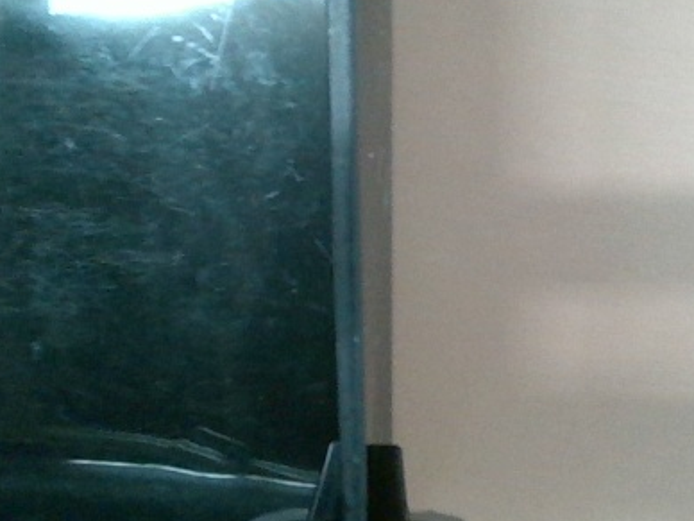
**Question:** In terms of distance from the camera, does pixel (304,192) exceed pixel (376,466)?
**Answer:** Yes.

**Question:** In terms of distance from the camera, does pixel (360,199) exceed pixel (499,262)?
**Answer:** No.

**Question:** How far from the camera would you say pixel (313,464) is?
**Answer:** The range from the camera to pixel (313,464) is 0.232 m.

